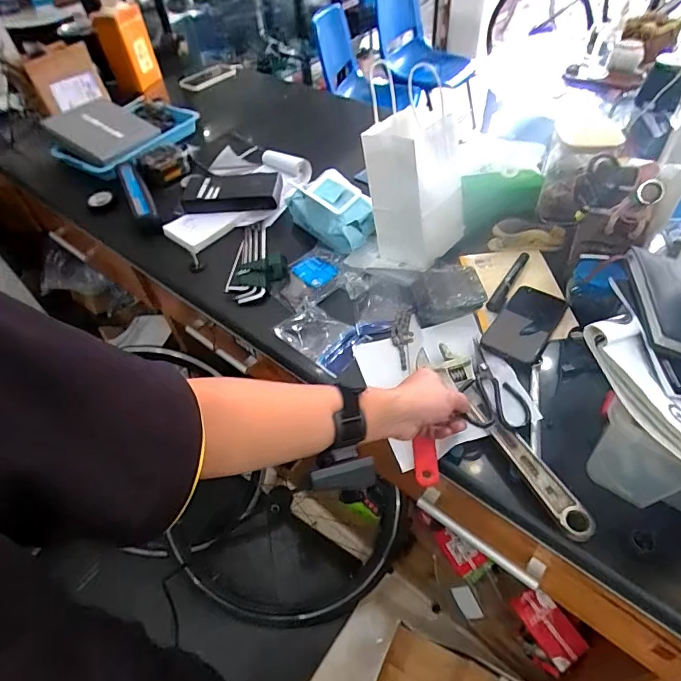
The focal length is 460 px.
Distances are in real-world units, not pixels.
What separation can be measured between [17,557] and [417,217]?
691mm

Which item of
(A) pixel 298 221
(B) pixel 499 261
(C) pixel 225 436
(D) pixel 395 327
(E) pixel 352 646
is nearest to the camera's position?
(C) pixel 225 436

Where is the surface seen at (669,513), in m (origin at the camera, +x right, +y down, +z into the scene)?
(0.378, 0.199, 0.525)

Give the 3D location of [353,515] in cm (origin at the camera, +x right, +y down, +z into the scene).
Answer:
(3.6, 49.5, 128.9)

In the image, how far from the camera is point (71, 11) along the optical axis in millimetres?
1430

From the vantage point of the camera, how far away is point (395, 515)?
1257mm

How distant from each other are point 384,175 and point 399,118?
0.344 ft

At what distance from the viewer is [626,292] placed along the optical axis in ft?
1.712

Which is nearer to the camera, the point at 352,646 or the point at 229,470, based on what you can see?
the point at 229,470

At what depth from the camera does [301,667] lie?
1.199 m

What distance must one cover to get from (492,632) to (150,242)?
1222 mm

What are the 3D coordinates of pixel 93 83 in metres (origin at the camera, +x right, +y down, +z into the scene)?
(-0.715, -0.744, 1.322)

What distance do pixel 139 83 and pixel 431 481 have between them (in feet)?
5.765

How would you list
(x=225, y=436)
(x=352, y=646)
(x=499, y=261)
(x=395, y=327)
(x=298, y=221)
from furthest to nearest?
(x=352, y=646), (x=298, y=221), (x=499, y=261), (x=395, y=327), (x=225, y=436)

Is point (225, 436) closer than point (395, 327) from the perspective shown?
Yes

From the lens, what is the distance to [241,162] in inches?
42.17

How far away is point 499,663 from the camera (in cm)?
107.2

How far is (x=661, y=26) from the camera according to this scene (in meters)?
2.085

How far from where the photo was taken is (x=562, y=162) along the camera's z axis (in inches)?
33.03

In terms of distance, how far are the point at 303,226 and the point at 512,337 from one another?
44.8 centimetres

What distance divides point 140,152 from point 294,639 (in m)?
1.300

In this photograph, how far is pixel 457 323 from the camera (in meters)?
0.724

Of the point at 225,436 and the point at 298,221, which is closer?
the point at 225,436
